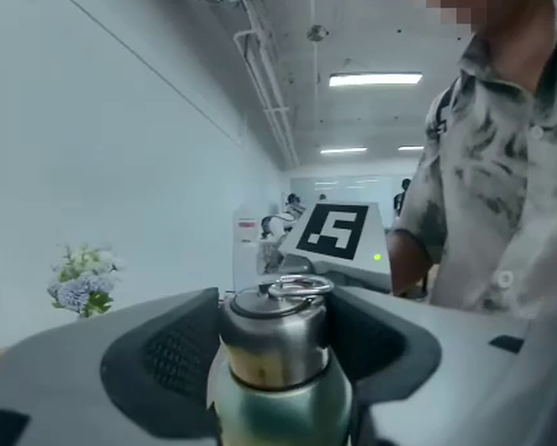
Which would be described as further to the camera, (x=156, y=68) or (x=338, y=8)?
(x=338, y=8)

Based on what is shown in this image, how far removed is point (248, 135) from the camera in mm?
2948

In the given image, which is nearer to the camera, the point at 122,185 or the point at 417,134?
the point at 122,185

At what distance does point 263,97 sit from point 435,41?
2.897 m

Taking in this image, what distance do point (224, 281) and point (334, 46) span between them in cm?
363.7

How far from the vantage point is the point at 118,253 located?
0.886 meters

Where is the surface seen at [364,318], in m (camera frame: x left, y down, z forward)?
(-0.032, 0.037, 0.071)

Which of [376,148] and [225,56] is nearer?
[225,56]

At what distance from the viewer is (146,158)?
104.3cm

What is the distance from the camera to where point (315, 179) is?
5.889m

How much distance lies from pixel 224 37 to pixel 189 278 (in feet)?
8.965

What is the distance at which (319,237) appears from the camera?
0.173 m

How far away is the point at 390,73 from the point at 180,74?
8.369ft

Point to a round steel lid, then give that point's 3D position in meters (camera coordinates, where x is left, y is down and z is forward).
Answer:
(275, 339), at (0.001, 0.048, 0.079)

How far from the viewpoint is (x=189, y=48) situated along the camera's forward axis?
49.56 inches

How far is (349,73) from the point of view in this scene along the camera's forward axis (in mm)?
2083

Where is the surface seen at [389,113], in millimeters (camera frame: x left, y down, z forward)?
(-2855, -2681, 4192)

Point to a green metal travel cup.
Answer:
(283, 432)

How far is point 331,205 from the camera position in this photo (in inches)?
7.33
